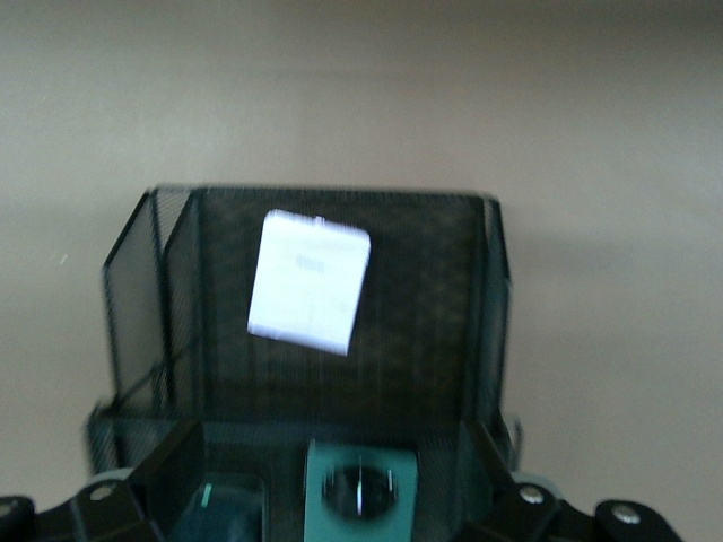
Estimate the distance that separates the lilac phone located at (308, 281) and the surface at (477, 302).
14.3 cm
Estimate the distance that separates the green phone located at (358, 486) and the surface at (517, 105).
30.5 cm
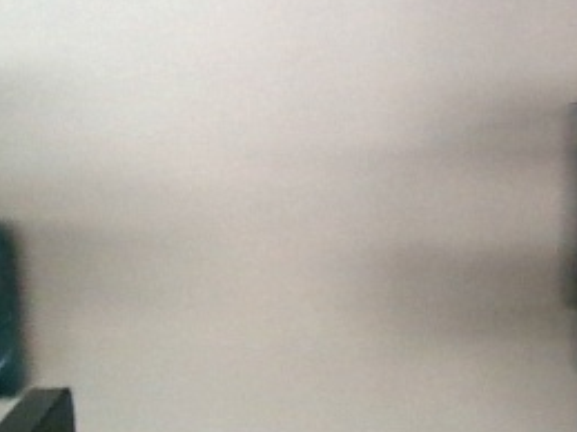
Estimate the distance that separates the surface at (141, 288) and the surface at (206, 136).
7.9 cm
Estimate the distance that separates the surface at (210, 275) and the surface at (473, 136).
13.6 cm
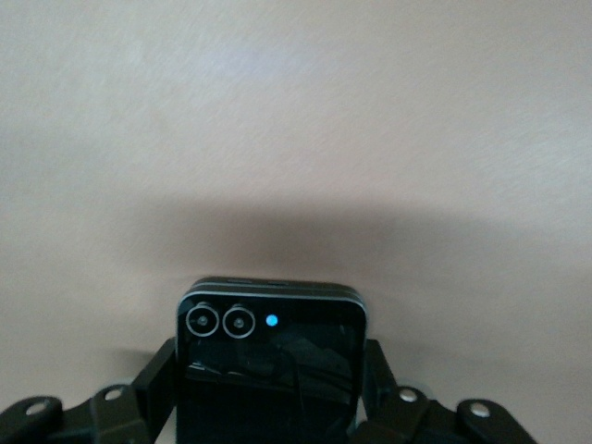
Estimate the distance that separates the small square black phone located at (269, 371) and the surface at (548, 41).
16.8 cm
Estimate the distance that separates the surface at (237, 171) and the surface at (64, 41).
7.7 cm
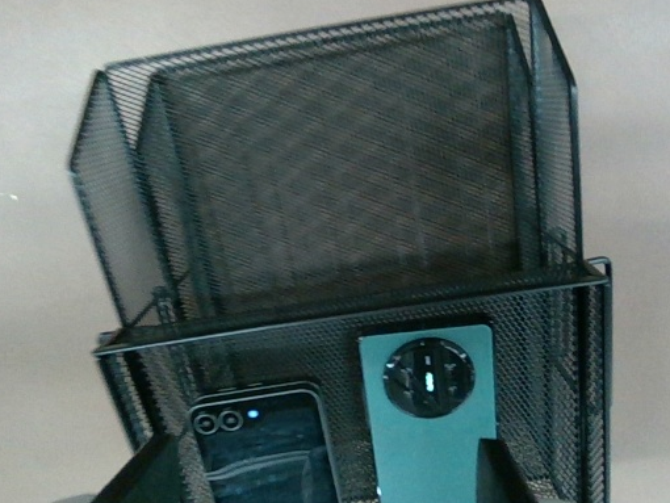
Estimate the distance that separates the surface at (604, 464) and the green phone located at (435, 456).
9.0 cm
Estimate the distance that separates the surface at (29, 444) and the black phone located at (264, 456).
30.0 cm
